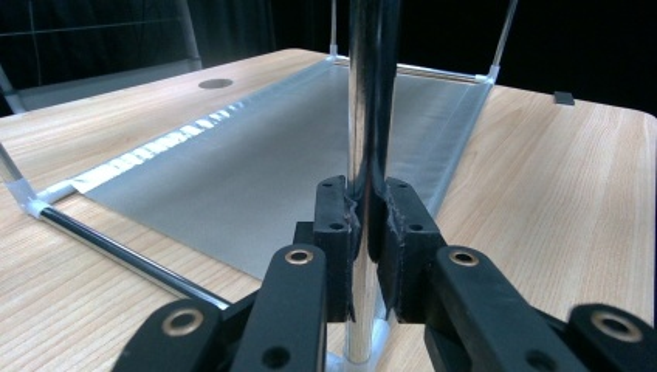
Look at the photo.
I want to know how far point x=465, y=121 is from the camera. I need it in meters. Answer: 0.385 m
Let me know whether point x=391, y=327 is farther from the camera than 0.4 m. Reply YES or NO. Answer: NO
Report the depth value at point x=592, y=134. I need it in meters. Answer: 0.360 m
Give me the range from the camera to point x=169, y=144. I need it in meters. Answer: 0.334 m
